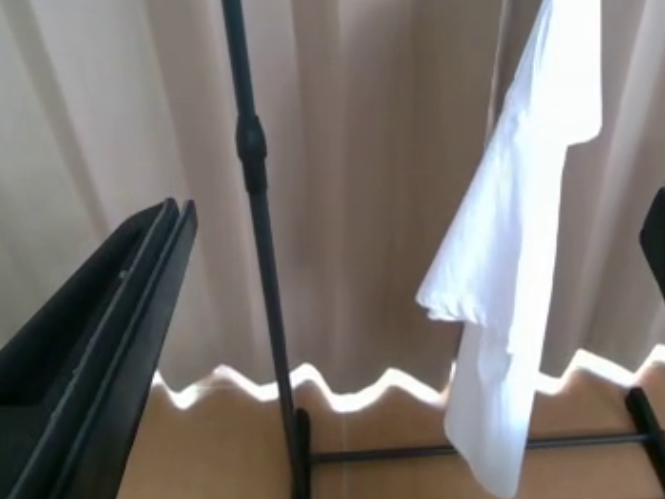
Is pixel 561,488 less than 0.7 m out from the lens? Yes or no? no
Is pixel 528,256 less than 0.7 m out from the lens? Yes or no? yes
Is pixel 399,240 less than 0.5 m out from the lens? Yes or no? no
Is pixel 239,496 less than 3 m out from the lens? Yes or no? yes
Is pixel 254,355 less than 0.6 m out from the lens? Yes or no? no
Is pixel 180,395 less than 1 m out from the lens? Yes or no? no
